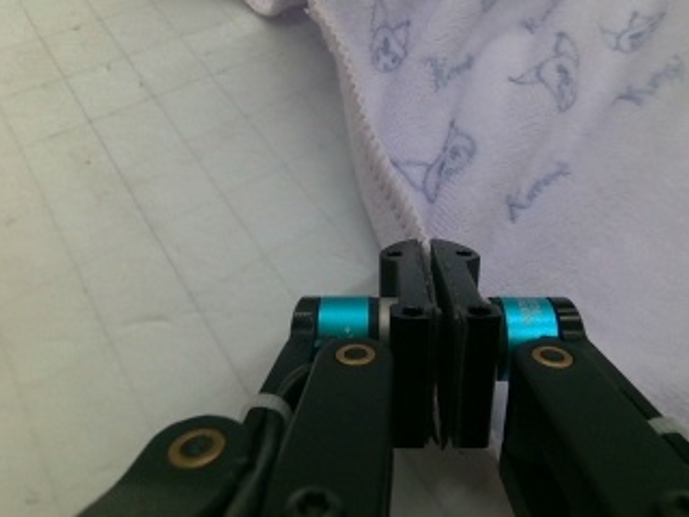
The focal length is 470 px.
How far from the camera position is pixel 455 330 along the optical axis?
0.07m

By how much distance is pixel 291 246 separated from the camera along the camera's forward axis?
125 mm

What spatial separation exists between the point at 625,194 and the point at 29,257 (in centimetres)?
15.9

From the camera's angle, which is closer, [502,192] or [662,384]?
[662,384]

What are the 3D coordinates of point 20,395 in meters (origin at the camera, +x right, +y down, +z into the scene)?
(-0.070, 0.030, 0.106)

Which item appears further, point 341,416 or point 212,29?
point 212,29

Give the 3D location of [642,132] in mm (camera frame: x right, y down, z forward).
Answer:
(97, -41, 145)

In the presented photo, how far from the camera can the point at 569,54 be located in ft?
0.52

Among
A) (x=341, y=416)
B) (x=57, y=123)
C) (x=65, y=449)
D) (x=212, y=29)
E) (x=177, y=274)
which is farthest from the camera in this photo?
(x=212, y=29)

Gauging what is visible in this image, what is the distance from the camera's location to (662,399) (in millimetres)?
88

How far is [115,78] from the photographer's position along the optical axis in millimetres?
158

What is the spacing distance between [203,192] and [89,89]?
0.193ft

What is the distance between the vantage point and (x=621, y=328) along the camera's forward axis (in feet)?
0.32

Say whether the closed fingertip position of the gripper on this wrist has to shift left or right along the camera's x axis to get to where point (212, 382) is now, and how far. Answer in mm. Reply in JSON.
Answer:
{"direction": "left", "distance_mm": 48}

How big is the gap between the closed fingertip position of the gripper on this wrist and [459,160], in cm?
3.9

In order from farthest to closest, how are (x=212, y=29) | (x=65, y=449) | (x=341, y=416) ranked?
(x=212, y=29), (x=65, y=449), (x=341, y=416)

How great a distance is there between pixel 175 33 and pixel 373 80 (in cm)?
8.0

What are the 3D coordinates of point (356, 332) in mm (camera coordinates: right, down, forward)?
(2, 13, 82)

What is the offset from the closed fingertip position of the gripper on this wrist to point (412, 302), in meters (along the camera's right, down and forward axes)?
(-0.007, 0.000, -0.033)

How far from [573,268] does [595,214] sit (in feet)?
0.07

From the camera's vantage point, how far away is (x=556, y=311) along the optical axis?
79 mm

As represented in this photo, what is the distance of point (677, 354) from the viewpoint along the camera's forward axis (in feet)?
0.30

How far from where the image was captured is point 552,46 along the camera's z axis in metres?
0.16

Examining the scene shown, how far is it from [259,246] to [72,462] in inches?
2.42

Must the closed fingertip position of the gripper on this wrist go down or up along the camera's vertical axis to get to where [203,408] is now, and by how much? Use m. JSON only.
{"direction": "down", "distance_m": 0.025}

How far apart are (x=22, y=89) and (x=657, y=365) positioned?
193mm

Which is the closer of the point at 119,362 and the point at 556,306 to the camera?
the point at 556,306
